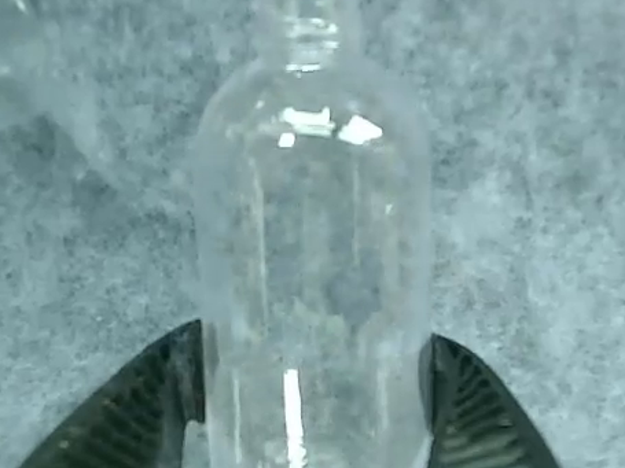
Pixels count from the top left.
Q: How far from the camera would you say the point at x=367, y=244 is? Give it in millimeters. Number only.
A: 122
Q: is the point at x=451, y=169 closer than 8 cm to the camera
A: no
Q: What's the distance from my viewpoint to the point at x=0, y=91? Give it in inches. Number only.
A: 4.8
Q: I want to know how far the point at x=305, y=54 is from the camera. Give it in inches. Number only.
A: 4.7
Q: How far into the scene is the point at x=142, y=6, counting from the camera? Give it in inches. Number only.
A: 4.7
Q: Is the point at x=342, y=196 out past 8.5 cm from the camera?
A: yes
